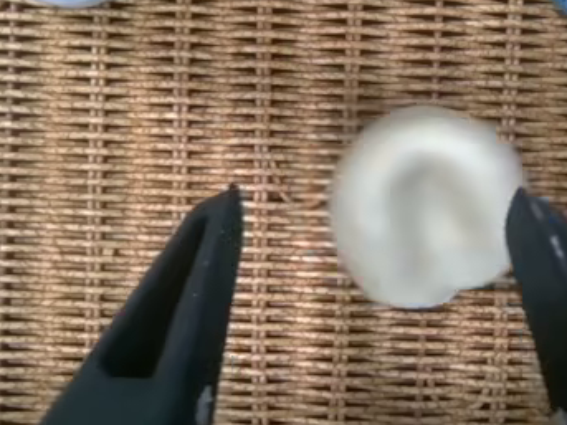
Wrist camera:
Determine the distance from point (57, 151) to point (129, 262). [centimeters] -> 4.5 cm
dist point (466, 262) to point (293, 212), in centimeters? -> 6.3 cm
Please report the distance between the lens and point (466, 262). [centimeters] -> 14.9 cm
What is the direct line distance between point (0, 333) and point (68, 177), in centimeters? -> 5.8 cm
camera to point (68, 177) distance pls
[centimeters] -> 19.1 cm
